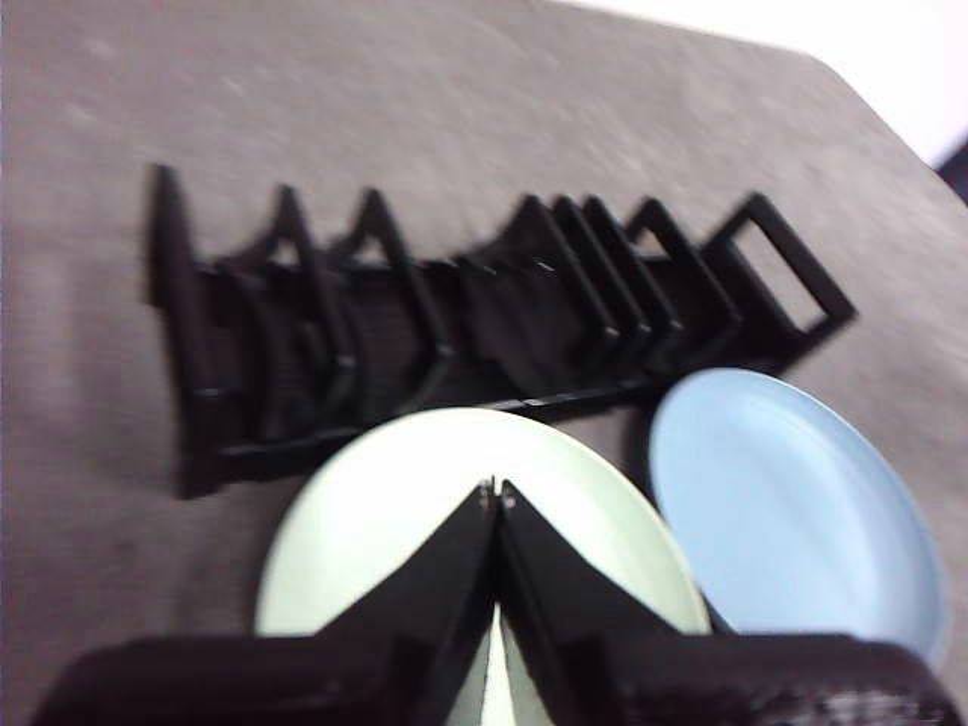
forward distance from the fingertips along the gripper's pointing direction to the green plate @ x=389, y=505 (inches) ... 6.5
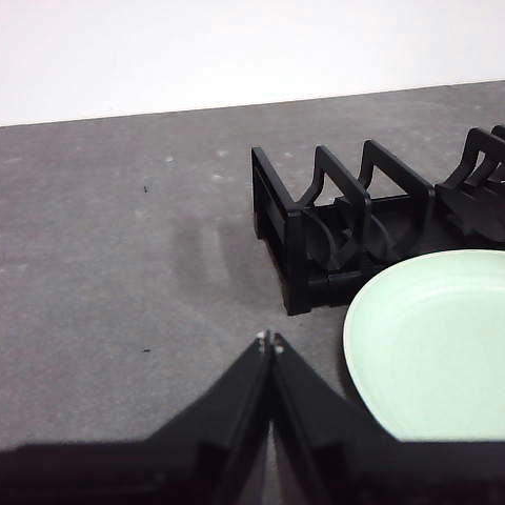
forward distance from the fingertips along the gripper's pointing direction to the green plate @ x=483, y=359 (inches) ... 5.1
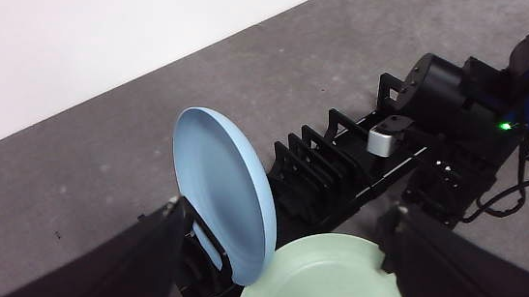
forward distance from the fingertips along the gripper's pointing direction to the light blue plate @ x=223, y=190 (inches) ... 13.2
